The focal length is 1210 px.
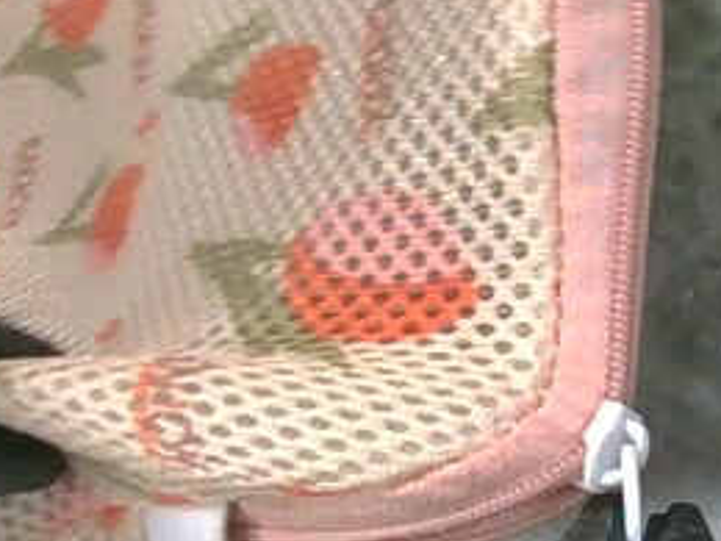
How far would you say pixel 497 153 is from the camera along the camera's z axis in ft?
0.497

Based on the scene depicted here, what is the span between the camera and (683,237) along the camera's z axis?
21.1cm

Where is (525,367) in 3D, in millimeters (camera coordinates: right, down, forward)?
(19, 11, 139)

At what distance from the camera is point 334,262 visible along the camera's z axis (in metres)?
0.162

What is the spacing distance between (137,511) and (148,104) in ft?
0.240

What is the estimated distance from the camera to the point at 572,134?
0.479ft

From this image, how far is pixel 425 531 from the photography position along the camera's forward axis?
144mm

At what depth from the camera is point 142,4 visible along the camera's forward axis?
0.748ft

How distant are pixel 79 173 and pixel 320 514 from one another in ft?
0.314

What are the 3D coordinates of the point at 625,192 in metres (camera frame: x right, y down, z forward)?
(0.031, -0.009, 0.141)

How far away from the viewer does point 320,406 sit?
0.148 metres

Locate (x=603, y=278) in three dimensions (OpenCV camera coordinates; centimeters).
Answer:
(2.8, 0.1, 13.8)

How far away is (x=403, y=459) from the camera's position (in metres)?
0.142

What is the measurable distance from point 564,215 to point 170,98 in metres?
0.086

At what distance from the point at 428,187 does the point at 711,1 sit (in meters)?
0.085

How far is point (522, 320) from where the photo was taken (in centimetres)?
14.1

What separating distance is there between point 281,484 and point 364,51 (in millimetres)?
62
